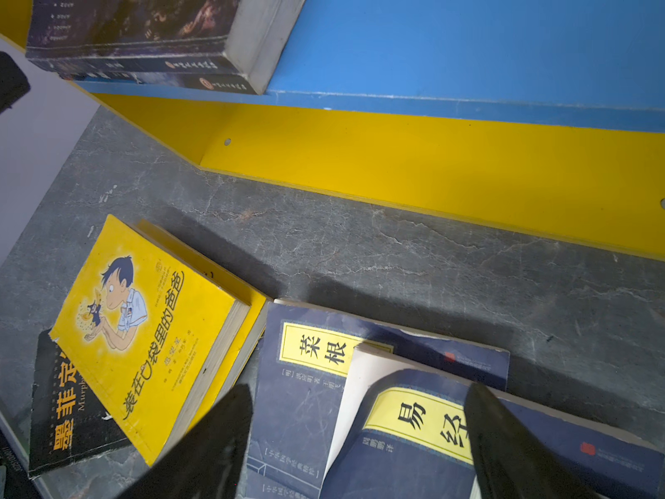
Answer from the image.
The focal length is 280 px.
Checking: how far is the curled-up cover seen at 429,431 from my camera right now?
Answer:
7.1 inches
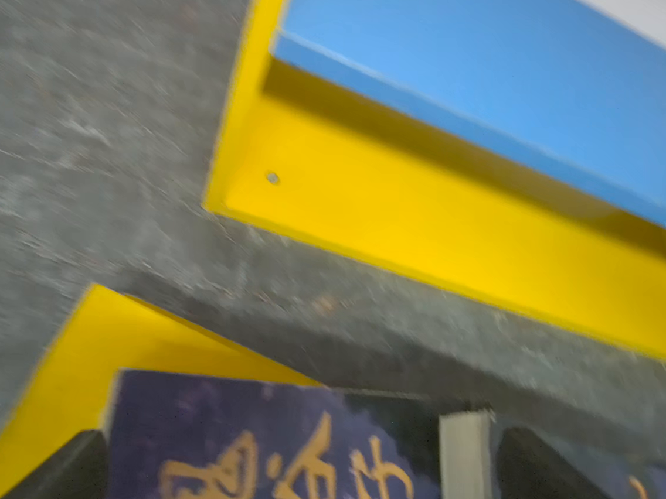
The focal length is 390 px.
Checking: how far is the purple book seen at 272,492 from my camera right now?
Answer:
6.5 inches
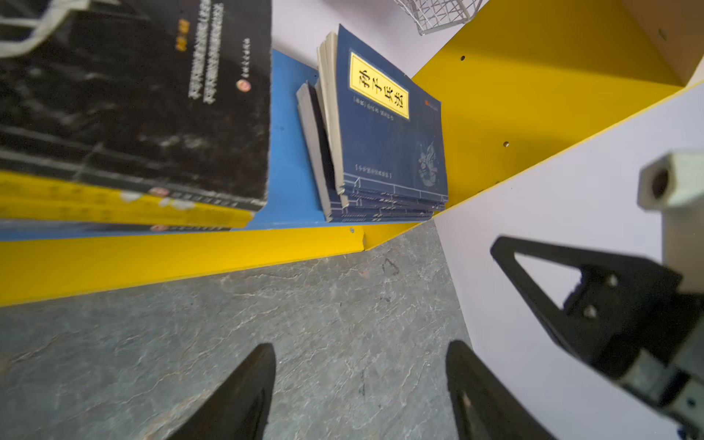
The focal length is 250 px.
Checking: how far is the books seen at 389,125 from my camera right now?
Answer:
10.1 inches
